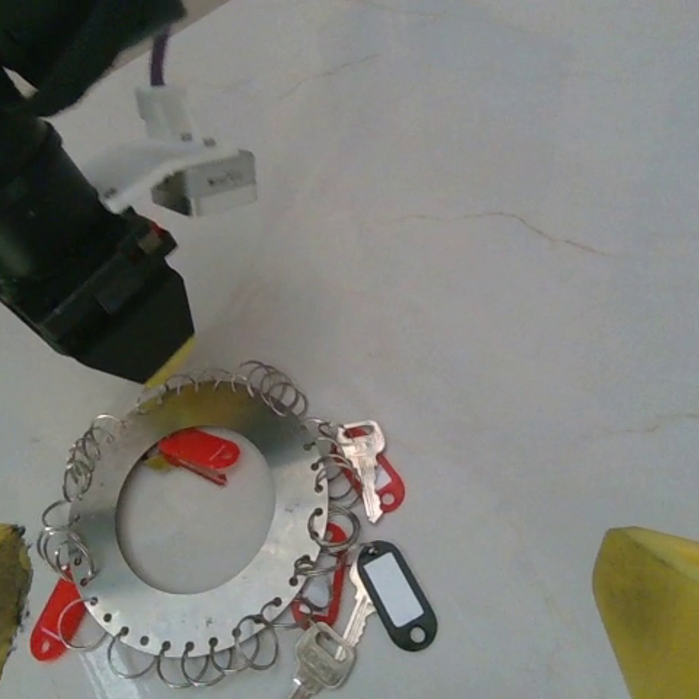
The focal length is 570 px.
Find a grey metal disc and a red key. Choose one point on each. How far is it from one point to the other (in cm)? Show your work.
Grey metal disc: pixel (156, 618), depth: about 27.3 cm
Red key: pixel (47, 647), depth: about 27.7 cm
Gap in the image plane: about 5.7 cm
Depth gap = 27.7 - 27.3 = 0.4 cm
Straight-line distance = sqrt(gap in the image plane^2 + depth gap^2) = sqrt(5.7^2 + 0.4^2) = 5.7 cm
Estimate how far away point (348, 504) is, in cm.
28.3
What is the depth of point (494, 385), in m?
0.30
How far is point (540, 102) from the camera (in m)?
0.41
